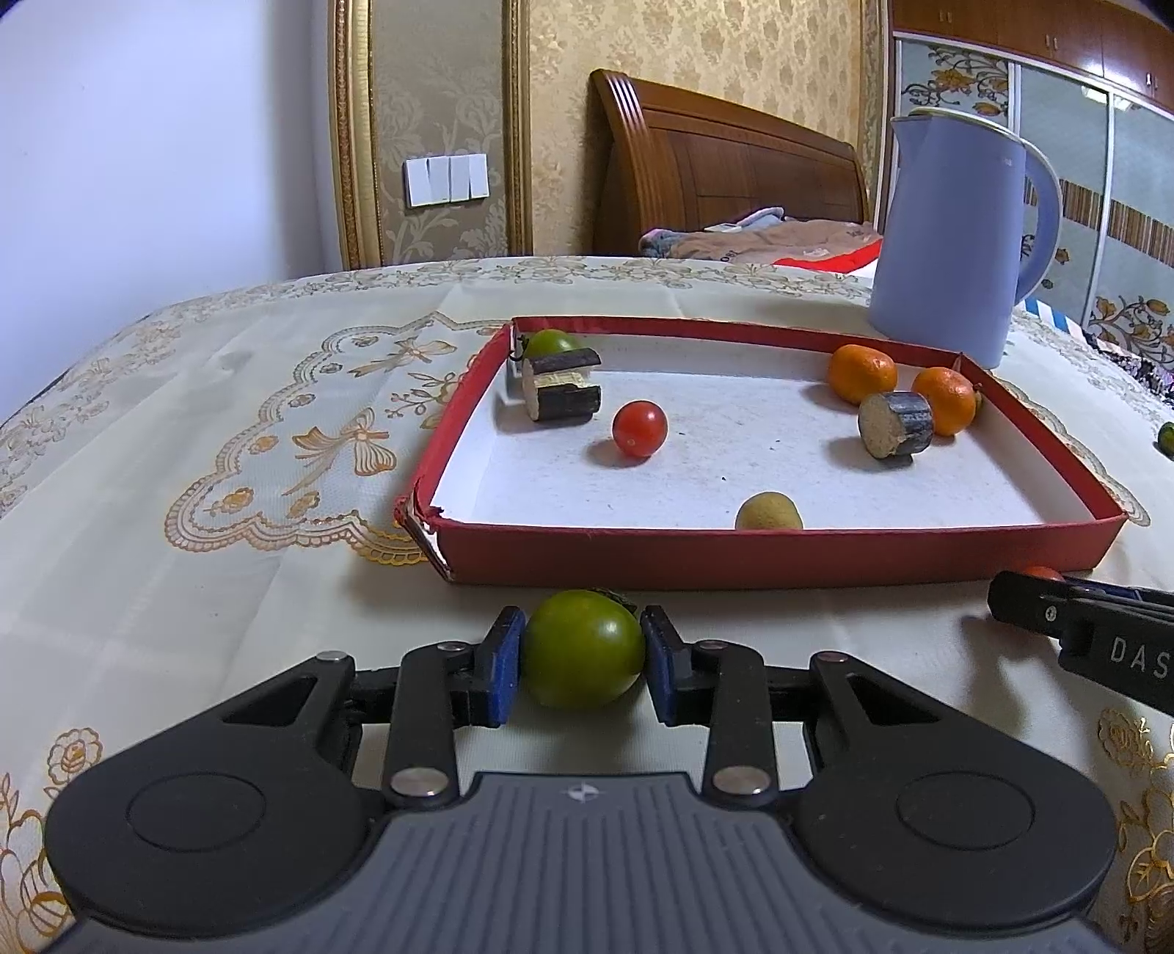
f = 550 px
(1) When you look at this picture and think about how far things are from the camera, which would you say is nearer, the red-edged tray at x=511, y=501 or the green tomato at x=544, y=343? Answer in a sentence.
Solution: Of the red-edged tray at x=511, y=501 and the green tomato at x=544, y=343, the one in front from the camera's view is the red-edged tray.
(2) Does a 1 cm opening suffice to grasp the small red tomato at x=642, y=425 across its width?
Solution: no
(3) Which one's nearer, the small red tomato at x=642, y=425 or the green fruit at x=580, y=641? Answer in a sentence.
Solution: Of the small red tomato at x=642, y=425 and the green fruit at x=580, y=641, the lower depth value goes to the green fruit.
